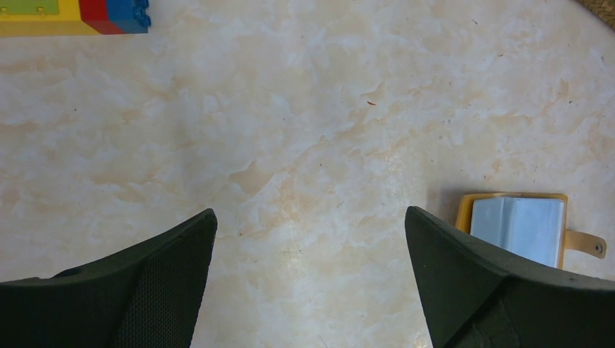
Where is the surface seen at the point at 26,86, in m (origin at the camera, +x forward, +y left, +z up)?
(0.272, 0.251, 0.077)

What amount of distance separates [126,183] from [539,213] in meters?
0.422

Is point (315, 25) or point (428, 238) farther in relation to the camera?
point (315, 25)

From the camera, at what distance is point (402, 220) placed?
1.076 ft

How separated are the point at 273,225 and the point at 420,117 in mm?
186

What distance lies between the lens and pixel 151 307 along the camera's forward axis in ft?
0.289

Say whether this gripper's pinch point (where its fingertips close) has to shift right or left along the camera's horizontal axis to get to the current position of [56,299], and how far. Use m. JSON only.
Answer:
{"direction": "left", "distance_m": 0.046}

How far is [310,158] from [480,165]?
0.606ft

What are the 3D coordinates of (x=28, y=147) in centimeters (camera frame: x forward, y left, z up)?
(27.6, 25.3, 2.4)

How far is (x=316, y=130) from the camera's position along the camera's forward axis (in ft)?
1.013

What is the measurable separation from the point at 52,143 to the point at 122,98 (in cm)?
7.3

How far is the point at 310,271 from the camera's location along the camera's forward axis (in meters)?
0.320

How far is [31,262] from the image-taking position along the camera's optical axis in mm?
284

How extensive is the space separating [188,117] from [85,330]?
0.254 metres

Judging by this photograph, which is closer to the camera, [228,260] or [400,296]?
[228,260]

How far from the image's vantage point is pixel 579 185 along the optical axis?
1.158ft

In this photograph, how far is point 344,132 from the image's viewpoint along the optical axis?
313mm

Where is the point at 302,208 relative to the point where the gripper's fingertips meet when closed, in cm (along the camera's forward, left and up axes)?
(16.4, 1.0, -1.5)

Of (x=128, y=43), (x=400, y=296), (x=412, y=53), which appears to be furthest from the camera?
(x=400, y=296)

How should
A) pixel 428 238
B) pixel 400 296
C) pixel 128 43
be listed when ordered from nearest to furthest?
pixel 428 238, pixel 128 43, pixel 400 296

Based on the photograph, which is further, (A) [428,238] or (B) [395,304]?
(B) [395,304]

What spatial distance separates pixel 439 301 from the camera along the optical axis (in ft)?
0.356

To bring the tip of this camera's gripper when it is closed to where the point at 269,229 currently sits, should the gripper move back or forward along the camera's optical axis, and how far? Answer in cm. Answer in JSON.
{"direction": "forward", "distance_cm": 16.1}

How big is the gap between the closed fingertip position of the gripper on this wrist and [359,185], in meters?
0.176

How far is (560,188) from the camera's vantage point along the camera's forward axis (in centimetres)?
35.0

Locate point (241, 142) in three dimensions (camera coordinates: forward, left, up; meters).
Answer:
(0.300, 0.068, 0.030)

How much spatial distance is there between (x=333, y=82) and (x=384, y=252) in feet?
0.597
